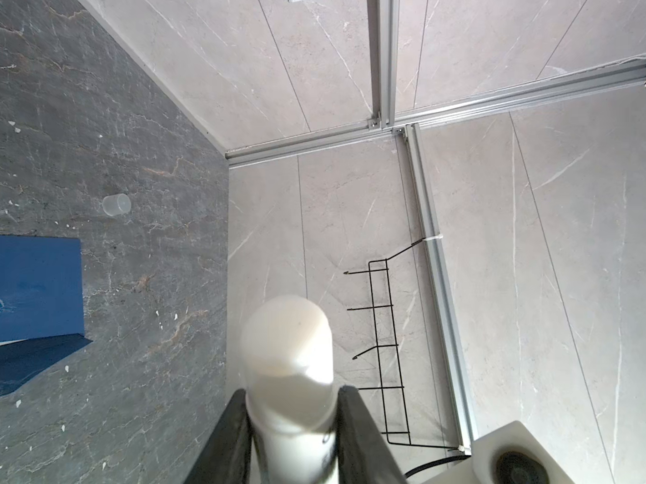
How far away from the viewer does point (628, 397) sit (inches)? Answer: 23 inches
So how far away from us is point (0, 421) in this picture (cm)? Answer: 26 centimeters
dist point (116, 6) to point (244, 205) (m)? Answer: 0.47 meters
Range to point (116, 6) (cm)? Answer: 42 centimeters
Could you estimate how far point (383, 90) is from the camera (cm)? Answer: 65 centimeters
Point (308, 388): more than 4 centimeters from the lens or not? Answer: Yep
